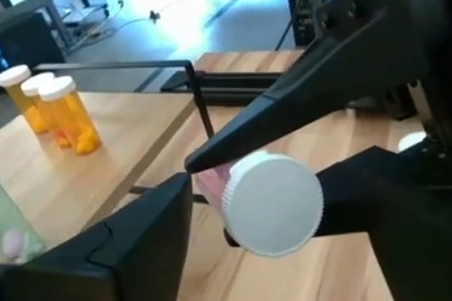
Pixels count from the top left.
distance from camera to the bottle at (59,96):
29.3 centimeters
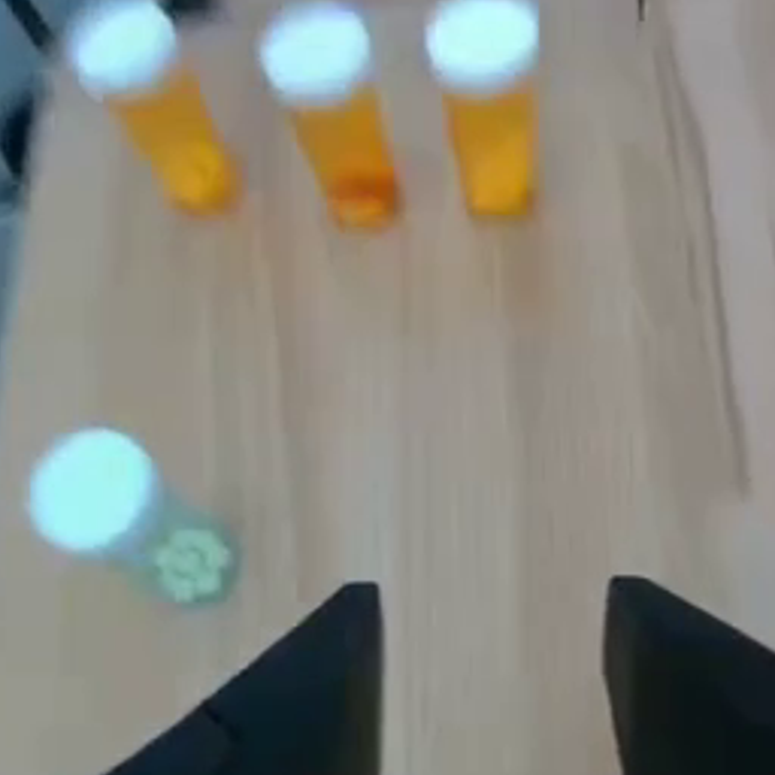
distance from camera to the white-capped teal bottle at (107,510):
19.7 centimeters
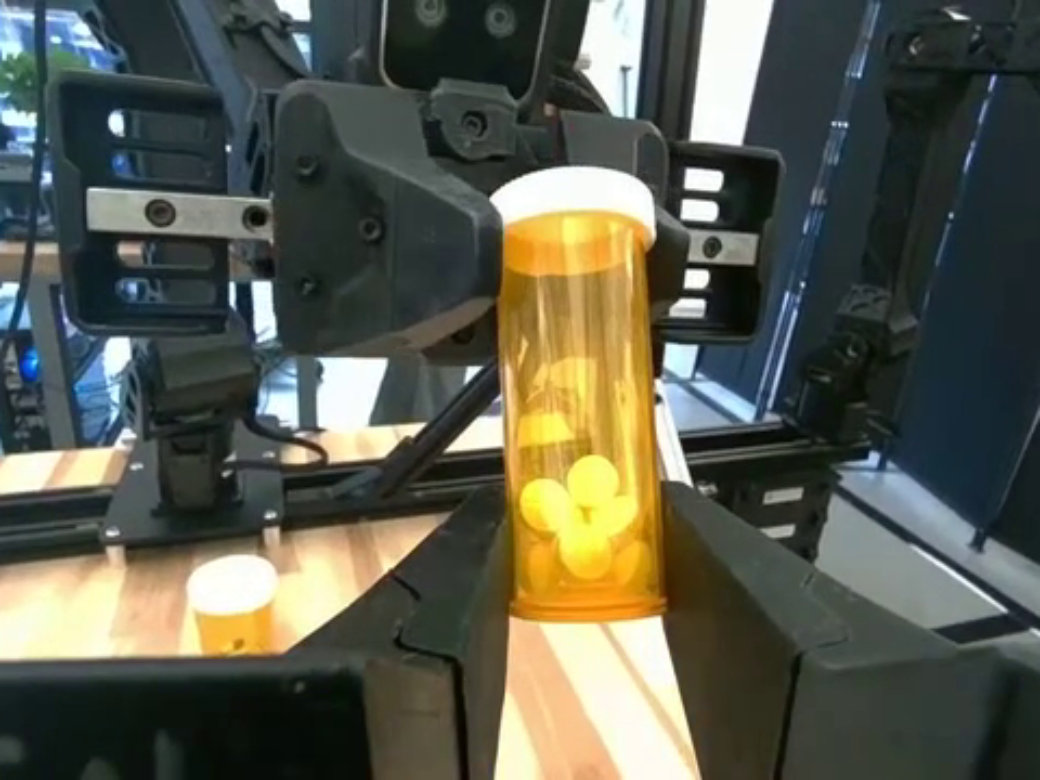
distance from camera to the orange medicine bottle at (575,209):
9.7 centimeters
